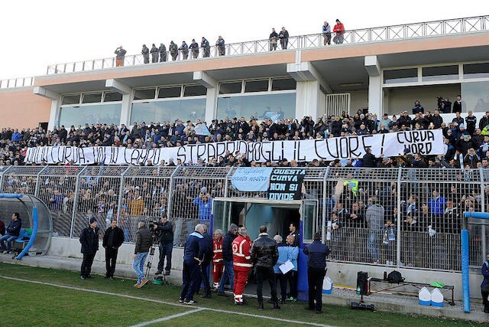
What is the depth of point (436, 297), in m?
9.570
